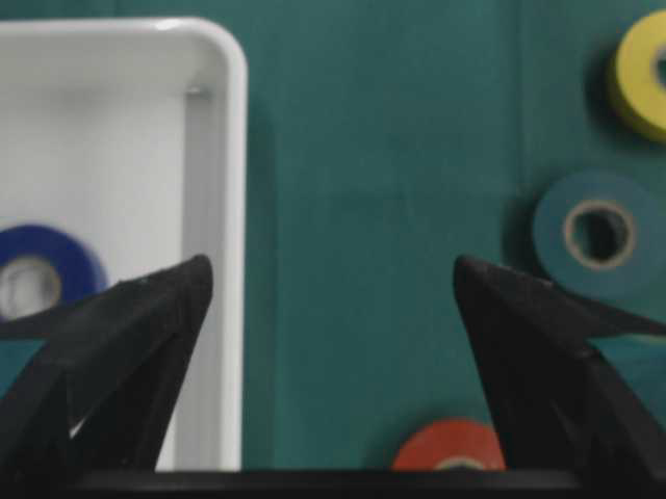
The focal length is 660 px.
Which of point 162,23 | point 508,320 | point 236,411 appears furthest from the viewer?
point 162,23

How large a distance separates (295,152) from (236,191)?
0.058 metres

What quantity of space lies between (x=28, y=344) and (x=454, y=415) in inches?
11.44

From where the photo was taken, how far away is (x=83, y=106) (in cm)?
38.7

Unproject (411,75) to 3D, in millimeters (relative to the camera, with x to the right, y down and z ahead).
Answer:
(52, -99, 387)

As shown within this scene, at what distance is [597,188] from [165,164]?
240 millimetres

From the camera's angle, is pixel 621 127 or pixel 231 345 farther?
pixel 621 127

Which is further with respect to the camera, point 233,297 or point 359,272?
point 359,272

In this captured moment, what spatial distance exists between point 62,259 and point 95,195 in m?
0.046

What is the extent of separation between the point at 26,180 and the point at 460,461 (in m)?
0.285

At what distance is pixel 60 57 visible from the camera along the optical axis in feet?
1.197

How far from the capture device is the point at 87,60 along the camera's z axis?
0.368m

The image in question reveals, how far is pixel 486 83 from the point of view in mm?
385

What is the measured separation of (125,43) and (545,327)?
12.20 inches

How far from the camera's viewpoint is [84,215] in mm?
377

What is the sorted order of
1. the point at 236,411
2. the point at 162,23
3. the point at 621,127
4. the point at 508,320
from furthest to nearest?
the point at 621,127
the point at 162,23
the point at 236,411
the point at 508,320

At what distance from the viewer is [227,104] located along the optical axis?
13.63 inches

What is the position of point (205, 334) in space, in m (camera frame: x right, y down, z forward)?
(-0.064, 0.049, 0.363)

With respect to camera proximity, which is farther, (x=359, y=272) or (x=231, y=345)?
(x=359, y=272)

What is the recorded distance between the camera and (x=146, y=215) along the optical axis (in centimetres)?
37.6

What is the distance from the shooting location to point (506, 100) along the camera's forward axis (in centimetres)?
38.3

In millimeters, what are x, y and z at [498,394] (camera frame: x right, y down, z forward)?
(36, 31, 136)

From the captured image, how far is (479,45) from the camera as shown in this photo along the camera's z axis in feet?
1.274
